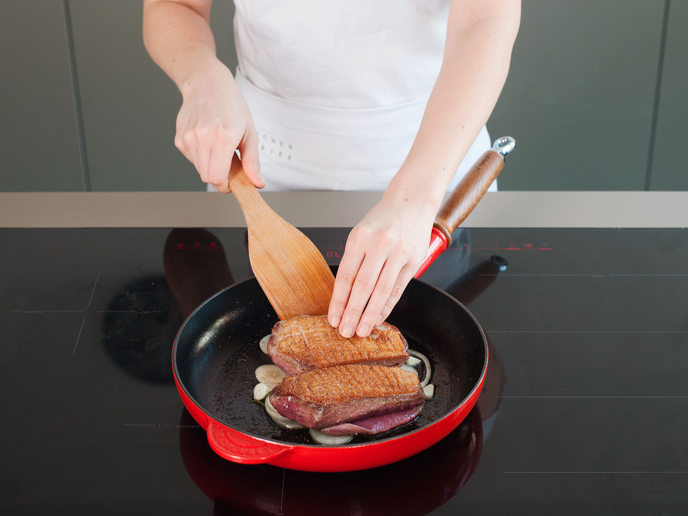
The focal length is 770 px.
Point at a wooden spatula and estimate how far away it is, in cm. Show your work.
Location: (281, 254)
Edges: (232, 160), (316, 313)
Span in the image = √((316 - 232)² + (313 - 160)²) = 175 px
Actual span ≈ 16.4 cm
Distance from the camera = focal length · actual span / span in the image = 770 · 16.4 / 175 = 72.2 cm
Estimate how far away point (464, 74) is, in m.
0.726
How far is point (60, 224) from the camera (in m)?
0.898
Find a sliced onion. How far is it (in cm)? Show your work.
Location: (330, 438)
Edges: (310, 435), (352, 438)
Span in the image = √((352 - 310)² + (438 - 435)²) = 42 px
Actual span ≈ 3.3 cm
Distance from the camera = focal length · actual span / span in the image = 770 · 3.3 / 42 = 60.5 cm
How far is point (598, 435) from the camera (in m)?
0.608
